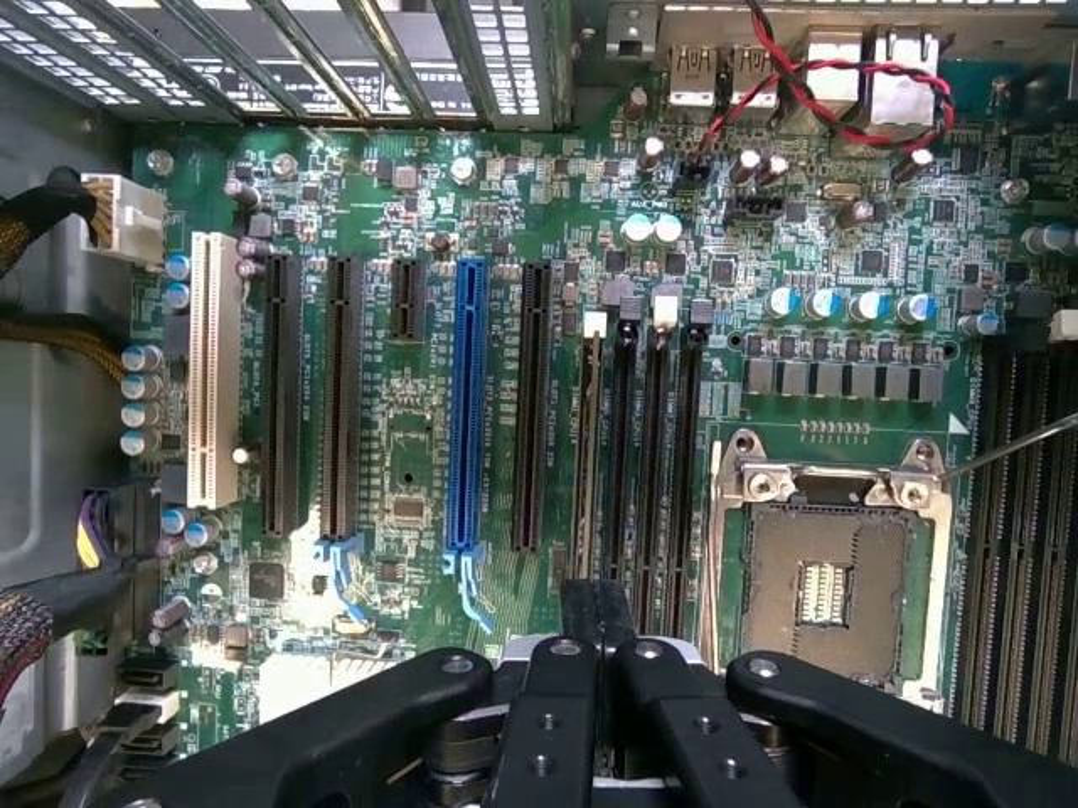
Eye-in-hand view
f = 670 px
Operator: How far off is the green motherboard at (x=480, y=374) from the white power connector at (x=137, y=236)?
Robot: The Euclidean distance from the white power connector at (x=137, y=236) to the green motherboard at (x=480, y=374) measures 11.2 cm.
